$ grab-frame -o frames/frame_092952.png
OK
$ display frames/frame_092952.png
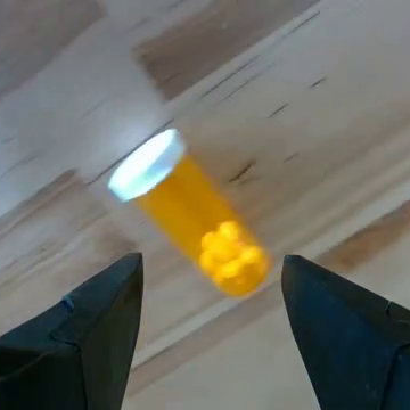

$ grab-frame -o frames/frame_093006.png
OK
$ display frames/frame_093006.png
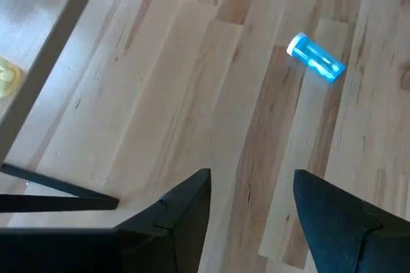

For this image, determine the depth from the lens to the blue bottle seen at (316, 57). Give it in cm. 26.8 cm
